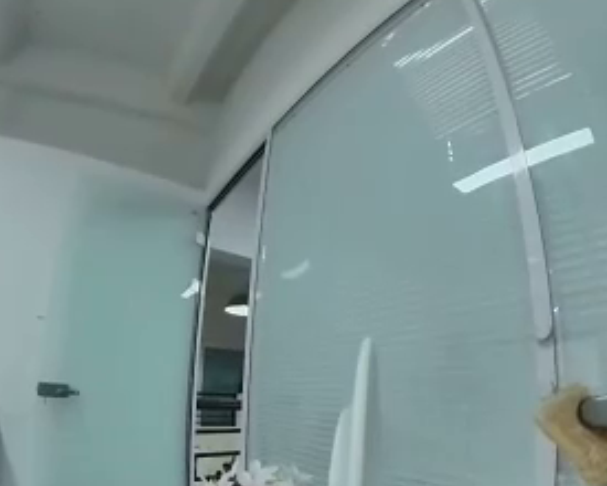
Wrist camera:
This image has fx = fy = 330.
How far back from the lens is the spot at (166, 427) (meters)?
about 1.805 m
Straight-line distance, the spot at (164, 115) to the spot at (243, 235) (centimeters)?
about 118.6 cm
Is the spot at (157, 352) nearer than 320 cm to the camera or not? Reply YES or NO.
YES
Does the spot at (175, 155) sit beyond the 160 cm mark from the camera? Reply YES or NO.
YES
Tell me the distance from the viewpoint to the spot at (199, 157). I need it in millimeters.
about 2752 mm
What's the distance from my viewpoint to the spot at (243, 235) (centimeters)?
about 265.9 cm
